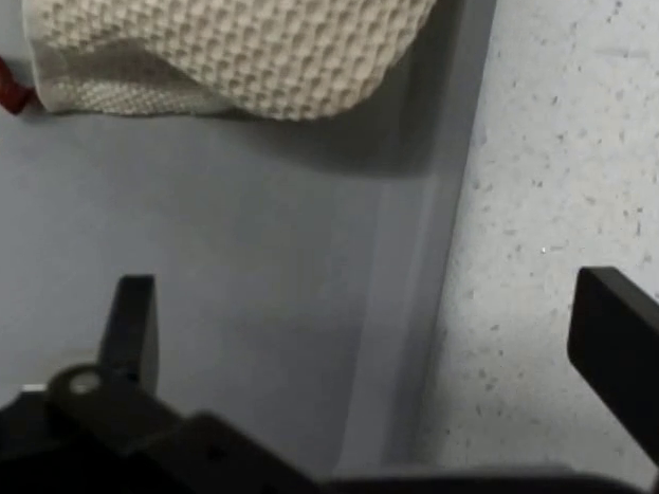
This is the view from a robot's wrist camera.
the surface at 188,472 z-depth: 87 millimetres
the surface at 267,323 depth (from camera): 277 millimetres
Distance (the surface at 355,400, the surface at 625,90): 144 millimetres
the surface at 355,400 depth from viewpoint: 288 millimetres
